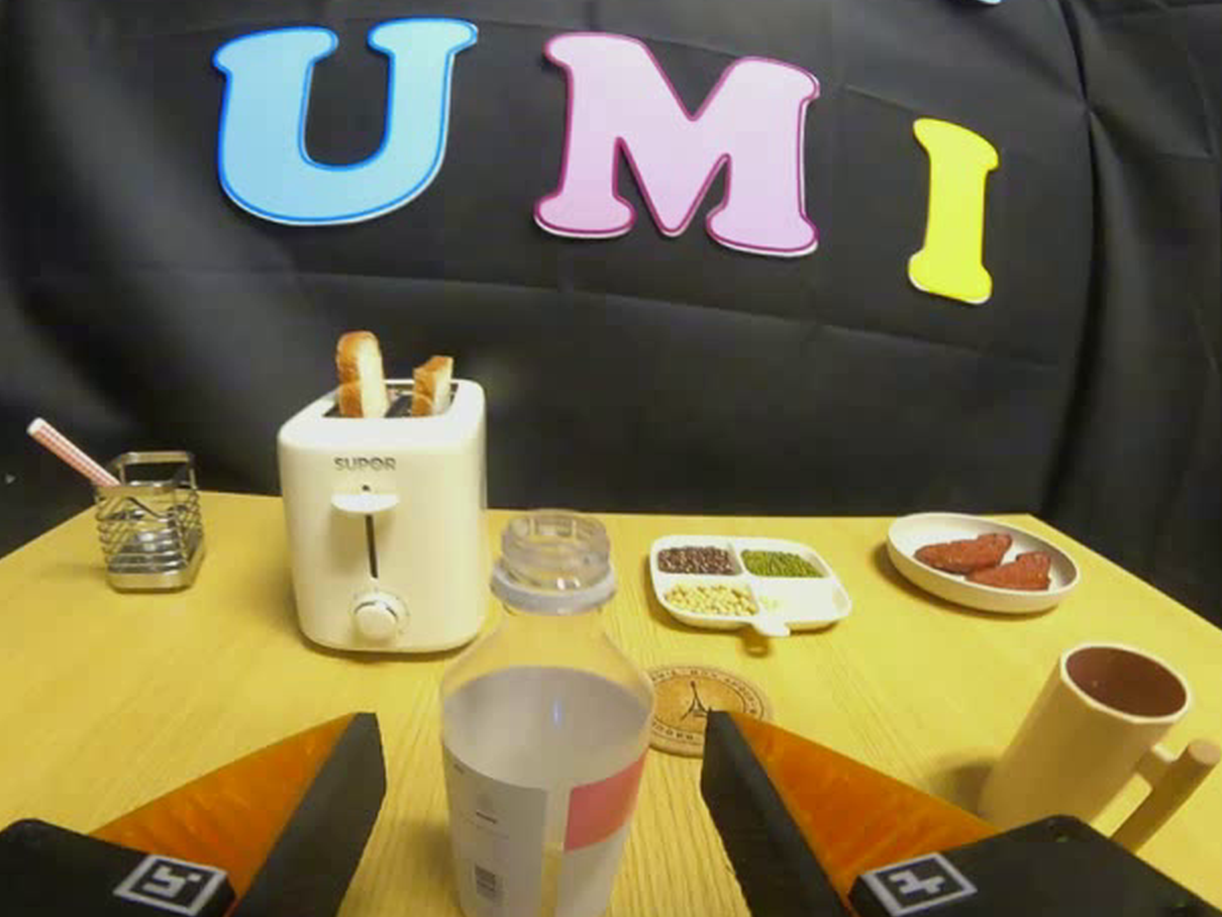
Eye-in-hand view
Measured in 3D, the distance from the white toaster at x=384, y=475 to the bottle at x=546, y=687 is 0.271 m.
Between the round coaster and the bottle, the one lying at greater depth is the round coaster.
In reality, the white toaster is 0.134 m wide.
